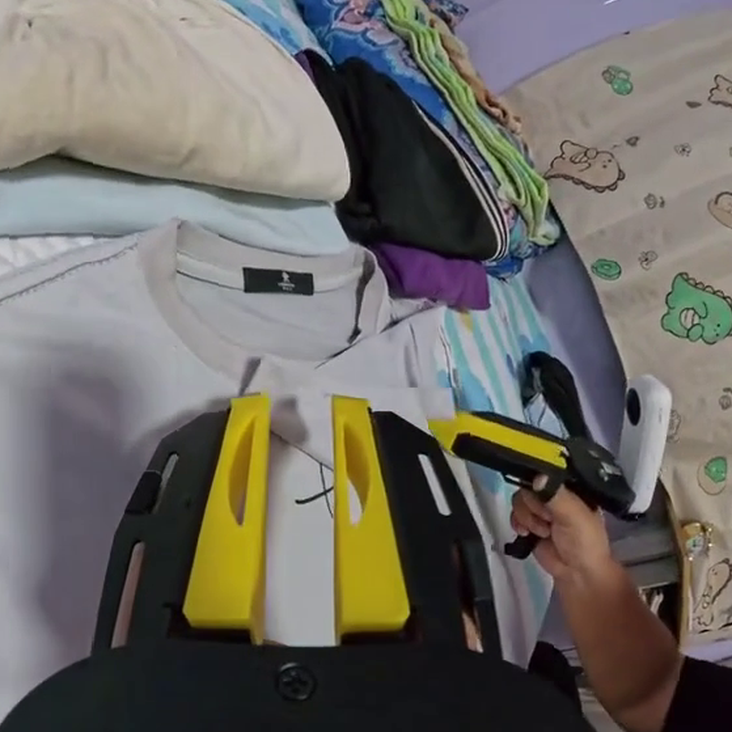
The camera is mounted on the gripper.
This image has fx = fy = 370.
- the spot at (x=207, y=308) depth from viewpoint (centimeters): 26
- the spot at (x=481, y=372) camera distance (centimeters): 75
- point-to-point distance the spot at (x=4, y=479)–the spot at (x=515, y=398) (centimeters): 97
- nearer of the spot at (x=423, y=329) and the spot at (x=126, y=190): spot at (x=126, y=190)
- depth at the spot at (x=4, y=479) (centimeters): 11
